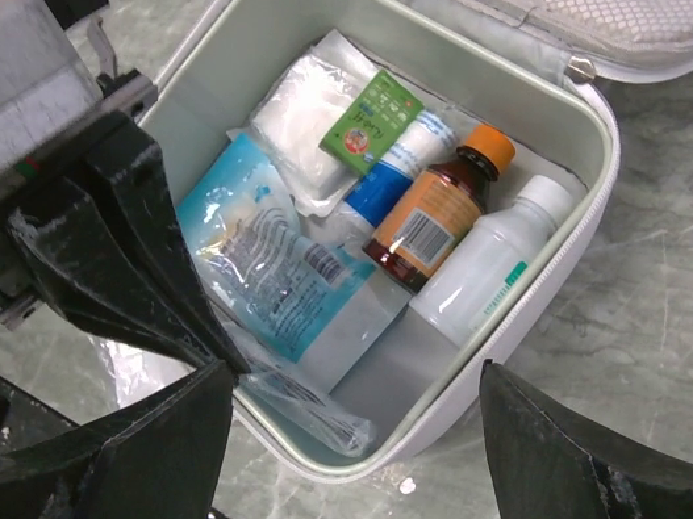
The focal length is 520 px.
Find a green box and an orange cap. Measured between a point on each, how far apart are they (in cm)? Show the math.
Green box: pixel (384, 108), depth ~ 31.5 cm
Orange cap: pixel (487, 139), depth ~ 28.9 cm
Offset across the image ~ 6.3 cm
Depth offset = 31.5 - 28.9 = 2.6 cm
Distance = sqrt(offset across the image**2 + depth offset**2) = sqrt(6.3**2 + 2.6**2) = 6.8 cm
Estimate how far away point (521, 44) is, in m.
0.242
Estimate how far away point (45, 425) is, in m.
0.407
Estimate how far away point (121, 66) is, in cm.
44.8
